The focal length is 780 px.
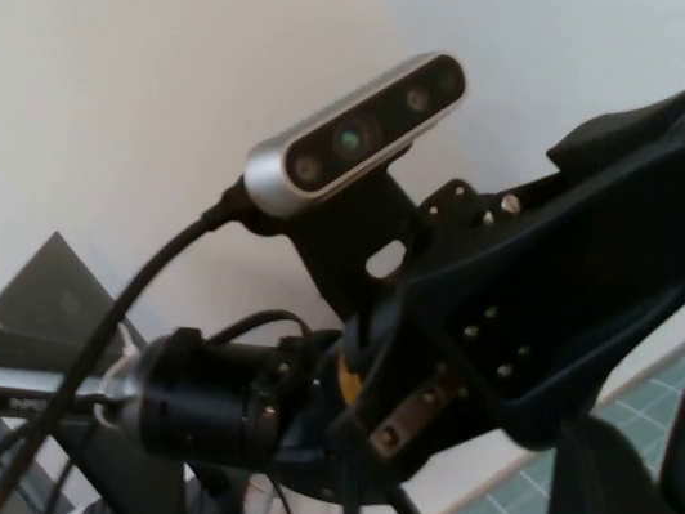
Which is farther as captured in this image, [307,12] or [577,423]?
[307,12]

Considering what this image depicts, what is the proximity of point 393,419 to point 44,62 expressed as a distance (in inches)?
24.26

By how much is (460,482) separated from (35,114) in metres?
0.528

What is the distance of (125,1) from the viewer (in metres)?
0.699

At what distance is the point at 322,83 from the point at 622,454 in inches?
27.03

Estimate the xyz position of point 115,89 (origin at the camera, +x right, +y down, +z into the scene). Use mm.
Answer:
(-209, -154, 722)

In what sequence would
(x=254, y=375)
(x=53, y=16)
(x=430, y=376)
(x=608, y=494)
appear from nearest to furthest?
(x=608, y=494) < (x=430, y=376) < (x=254, y=375) < (x=53, y=16)

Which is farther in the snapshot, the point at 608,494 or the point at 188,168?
the point at 188,168

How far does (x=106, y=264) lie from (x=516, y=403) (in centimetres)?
65.5

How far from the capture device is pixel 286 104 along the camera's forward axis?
75.4 centimetres

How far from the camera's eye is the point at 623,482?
0.093 meters

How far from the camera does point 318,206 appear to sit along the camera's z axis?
0.232 metres

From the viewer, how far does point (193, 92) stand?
0.737 m

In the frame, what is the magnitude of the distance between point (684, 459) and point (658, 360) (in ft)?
2.461

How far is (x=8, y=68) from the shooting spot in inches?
27.48

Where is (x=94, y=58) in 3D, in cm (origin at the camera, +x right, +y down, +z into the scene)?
(-22.4, -17.9, 70.9)

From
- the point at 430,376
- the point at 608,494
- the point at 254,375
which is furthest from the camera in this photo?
the point at 254,375

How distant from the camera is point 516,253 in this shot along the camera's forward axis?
0.162 metres

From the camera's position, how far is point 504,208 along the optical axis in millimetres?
226

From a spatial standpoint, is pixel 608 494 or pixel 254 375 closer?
pixel 608 494

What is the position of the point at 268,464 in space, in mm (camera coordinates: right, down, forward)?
(-31, 87, 327)

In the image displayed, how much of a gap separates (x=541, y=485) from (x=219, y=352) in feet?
1.534

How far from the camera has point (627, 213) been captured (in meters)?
0.153
